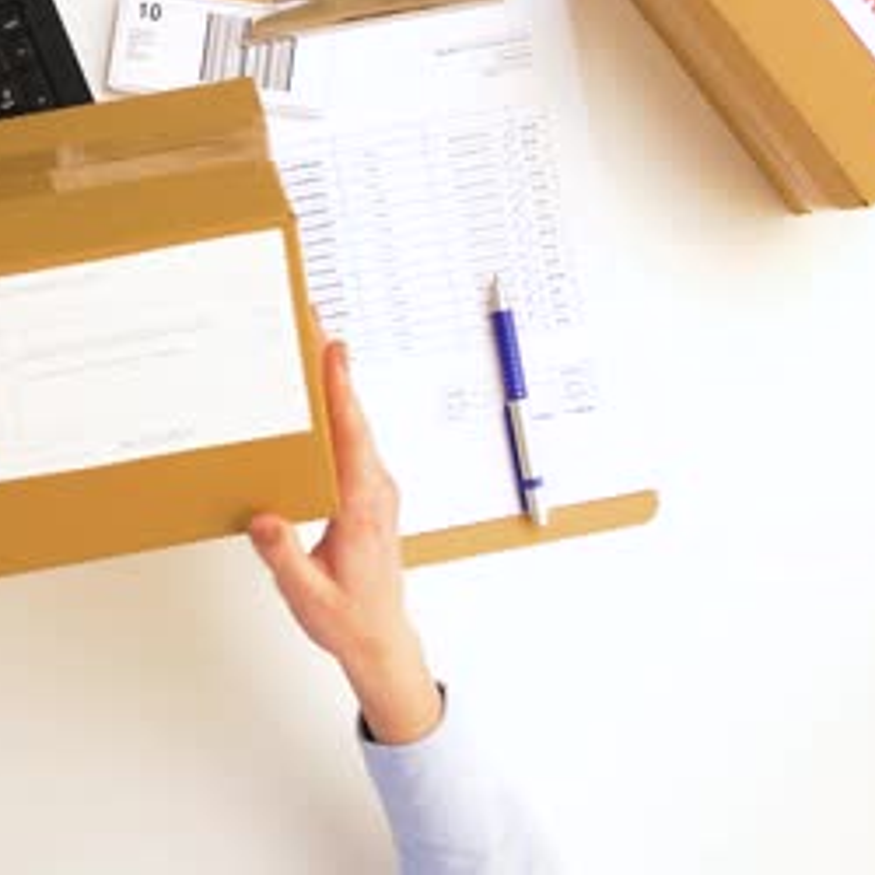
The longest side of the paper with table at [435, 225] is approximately 0.295 meters.
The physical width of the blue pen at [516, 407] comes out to 0.011 meters.
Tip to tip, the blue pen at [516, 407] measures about 0.128 meters.
